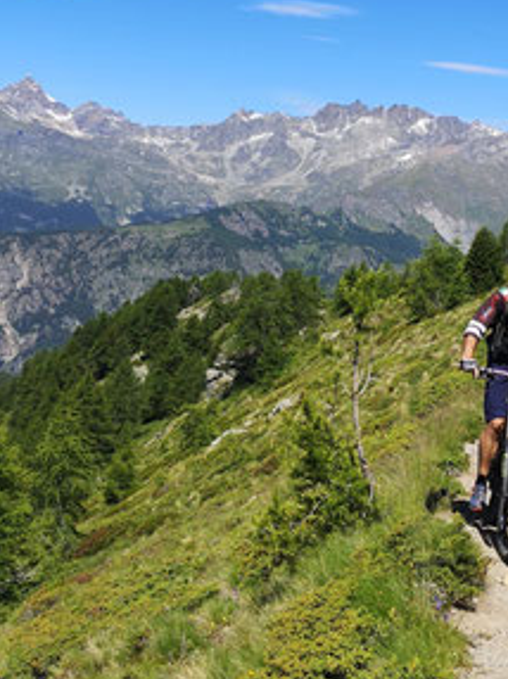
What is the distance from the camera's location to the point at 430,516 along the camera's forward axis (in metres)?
11.2

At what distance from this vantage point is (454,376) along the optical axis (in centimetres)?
2675

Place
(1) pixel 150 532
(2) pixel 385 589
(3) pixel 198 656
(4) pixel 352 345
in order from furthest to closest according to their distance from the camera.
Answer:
(1) pixel 150 532, (4) pixel 352 345, (3) pixel 198 656, (2) pixel 385 589

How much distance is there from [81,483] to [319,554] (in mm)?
51936

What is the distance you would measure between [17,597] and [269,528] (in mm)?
29763

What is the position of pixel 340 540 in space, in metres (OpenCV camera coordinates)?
(1.57, 3.53, 12.22)

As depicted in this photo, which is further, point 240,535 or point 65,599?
point 65,599

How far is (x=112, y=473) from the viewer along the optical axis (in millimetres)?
63981

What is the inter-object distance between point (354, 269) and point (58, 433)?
55814 millimetres

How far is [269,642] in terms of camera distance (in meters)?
8.57

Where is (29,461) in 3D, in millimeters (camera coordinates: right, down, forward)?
(-22700, 12535, 74433)

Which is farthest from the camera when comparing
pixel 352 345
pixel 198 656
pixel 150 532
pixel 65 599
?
pixel 150 532

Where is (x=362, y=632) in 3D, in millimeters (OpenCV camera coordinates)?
(1236, 3286, 7789)

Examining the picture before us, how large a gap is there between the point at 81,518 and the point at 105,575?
1572 inches

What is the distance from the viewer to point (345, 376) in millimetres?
46026

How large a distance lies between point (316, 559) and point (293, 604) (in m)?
2.29

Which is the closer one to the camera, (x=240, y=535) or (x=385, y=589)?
(x=385, y=589)

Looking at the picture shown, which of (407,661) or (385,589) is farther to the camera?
(385,589)

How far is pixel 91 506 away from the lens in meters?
65.9

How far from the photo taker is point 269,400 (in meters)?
60.8

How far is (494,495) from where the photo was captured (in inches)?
370

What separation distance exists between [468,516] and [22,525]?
1416 inches

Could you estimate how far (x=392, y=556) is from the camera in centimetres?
982
